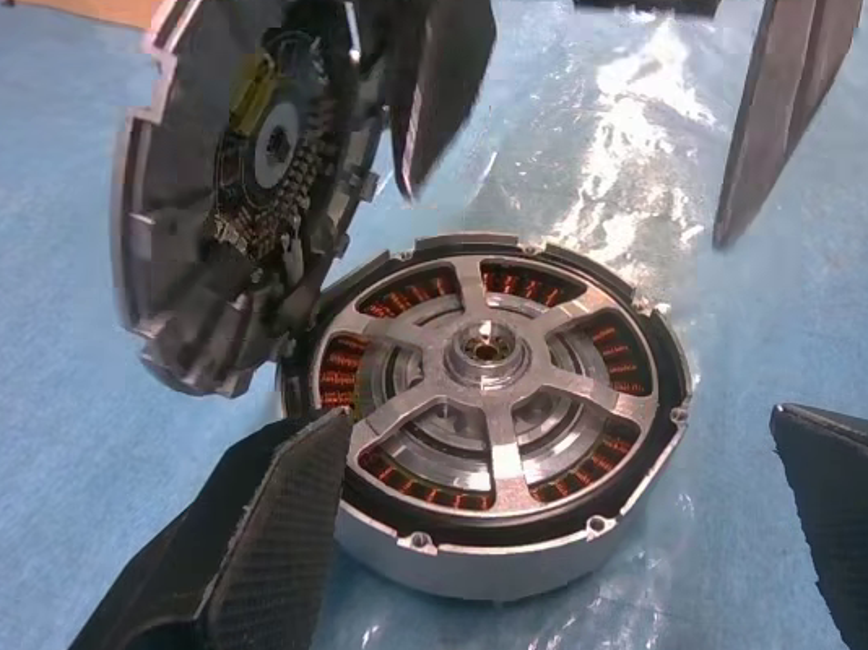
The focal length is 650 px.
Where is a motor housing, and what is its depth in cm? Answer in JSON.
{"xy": [498, 537], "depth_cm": 12.2}
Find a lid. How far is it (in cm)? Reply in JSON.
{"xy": [238, 171], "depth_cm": 10.5}
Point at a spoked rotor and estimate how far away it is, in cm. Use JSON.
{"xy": [486, 374], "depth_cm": 14.0}
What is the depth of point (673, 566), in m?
0.148
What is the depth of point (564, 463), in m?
0.132
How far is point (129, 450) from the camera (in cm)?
16.2
